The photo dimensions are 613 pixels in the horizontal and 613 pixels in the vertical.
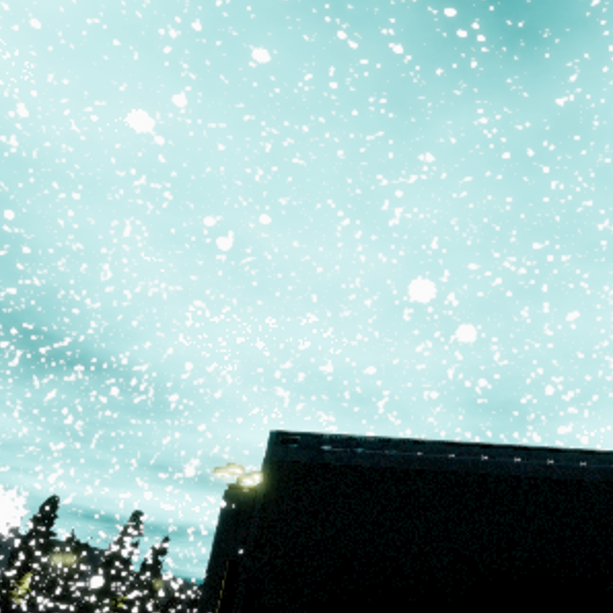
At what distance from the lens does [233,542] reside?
79.9 ft

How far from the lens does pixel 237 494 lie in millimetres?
25052

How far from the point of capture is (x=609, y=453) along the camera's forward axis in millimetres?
4207

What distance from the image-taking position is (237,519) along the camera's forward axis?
2466 centimetres
